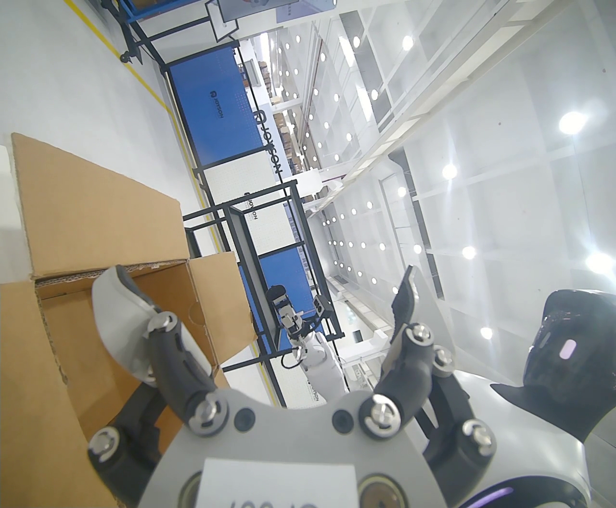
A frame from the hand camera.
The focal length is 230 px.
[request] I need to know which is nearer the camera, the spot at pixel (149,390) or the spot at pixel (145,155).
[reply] The spot at pixel (149,390).
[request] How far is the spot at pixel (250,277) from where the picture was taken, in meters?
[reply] 1.1 m.
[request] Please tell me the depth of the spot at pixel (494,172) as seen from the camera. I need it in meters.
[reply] 3.9 m.
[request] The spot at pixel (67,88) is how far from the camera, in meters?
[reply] 1.2 m.
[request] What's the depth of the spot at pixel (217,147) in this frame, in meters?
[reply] 3.1 m.
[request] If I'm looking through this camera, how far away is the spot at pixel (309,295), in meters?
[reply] 3.3 m.
